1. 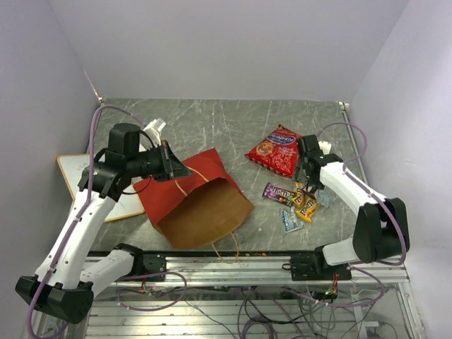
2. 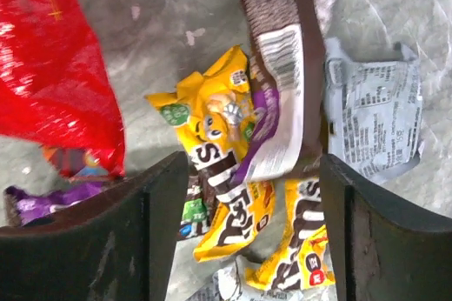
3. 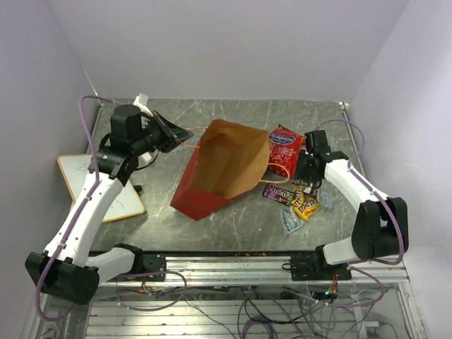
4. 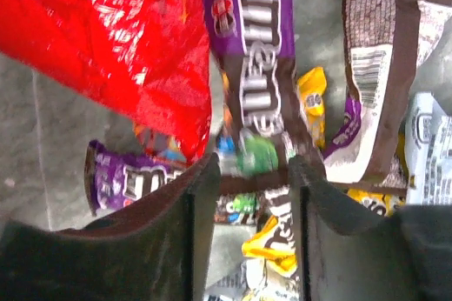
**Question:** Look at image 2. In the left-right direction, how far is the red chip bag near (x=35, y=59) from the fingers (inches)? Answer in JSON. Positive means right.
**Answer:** {"right_in": -2.8}

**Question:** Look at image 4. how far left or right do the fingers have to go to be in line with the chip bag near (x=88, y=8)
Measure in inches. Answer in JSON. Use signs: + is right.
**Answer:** {"right_in": -2.1}

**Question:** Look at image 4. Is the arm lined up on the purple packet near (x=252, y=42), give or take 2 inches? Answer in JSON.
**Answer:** {"estimate": true}

